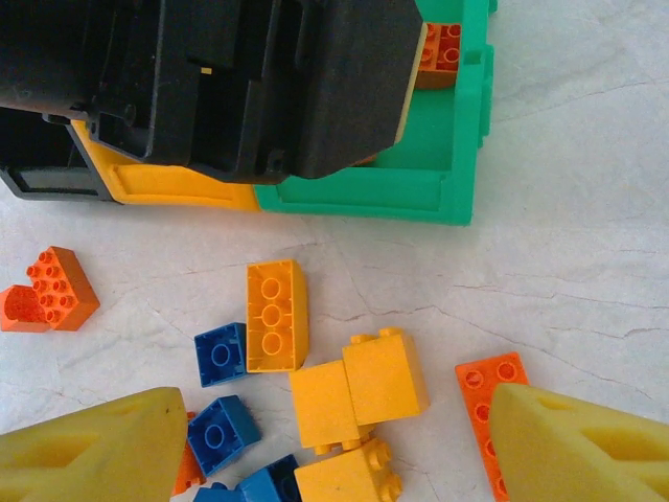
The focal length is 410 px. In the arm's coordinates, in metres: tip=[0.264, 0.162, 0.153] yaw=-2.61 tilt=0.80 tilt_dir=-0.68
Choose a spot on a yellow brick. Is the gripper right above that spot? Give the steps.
Yellow brick: pixel (384, 371)
Where the gripper would land: (416, 385)
Gap right in the image ≈ -0.015 m
Gap up in the image ≈ 0.006 m
Image right, in the arm's axes = (cos(yaw), sin(yaw)) = (cos(-2.61), sin(-2.61)) = (-0.862, -0.507)
Image up, in the arm's axes = (-sin(yaw), cos(yaw)) = (0.507, -0.862)
Move = gap right × image right + gap up × image up = -0.015 × (-0.862, -0.507) + 0.006 × (0.507, -0.862) = (0.016, 0.002) m
Goal = tip + move = (0.264, 0.162) + (0.016, 0.002) = (0.280, 0.164) m
Length of the move = √(0.016² + 0.002²) = 0.016 m
Lined up (within 0.02 m)? 0.016 < 0.02, so yes
